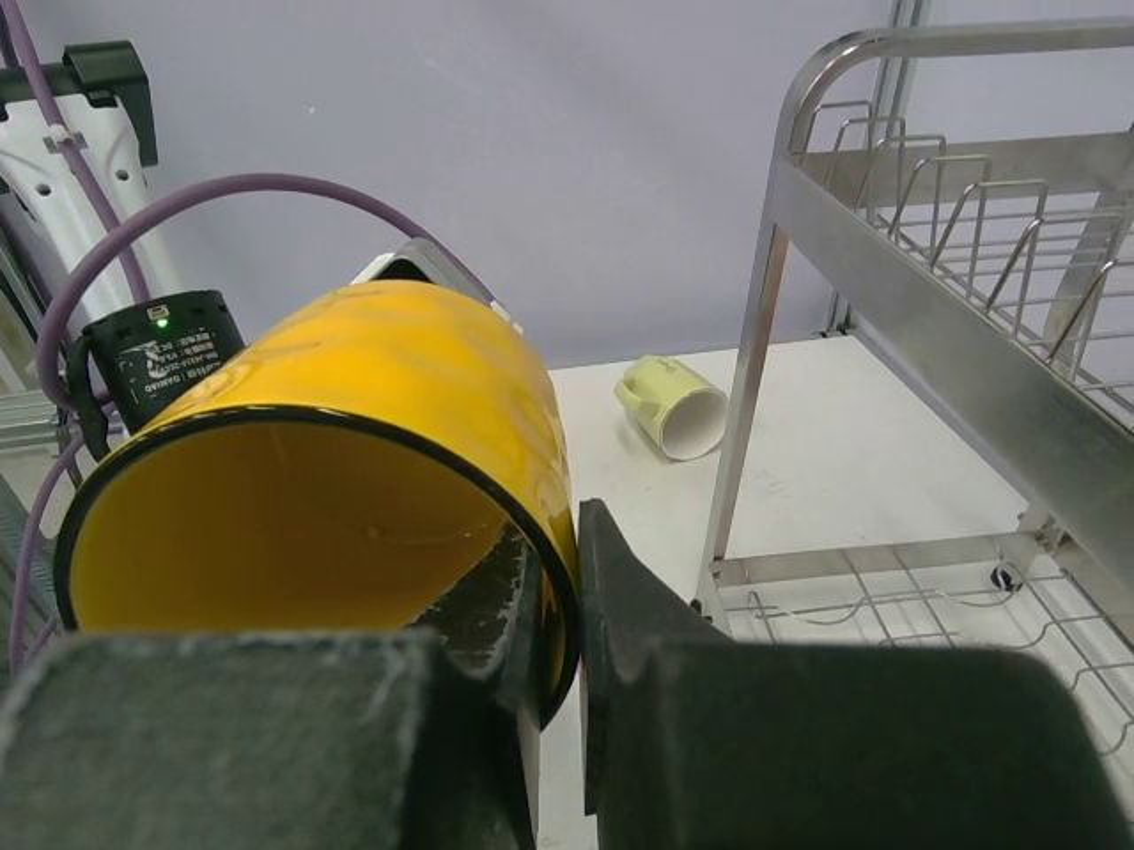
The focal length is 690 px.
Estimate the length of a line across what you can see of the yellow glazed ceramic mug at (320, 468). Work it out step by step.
True span: about 6.9 cm
Opposite edges: (137, 434), (569, 516)
Span in pixels = sqrt((569 - 137)^2 + (516 - 434)^2) = 440 px
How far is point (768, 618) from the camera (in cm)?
55.1
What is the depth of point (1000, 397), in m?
0.18
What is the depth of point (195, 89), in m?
0.70
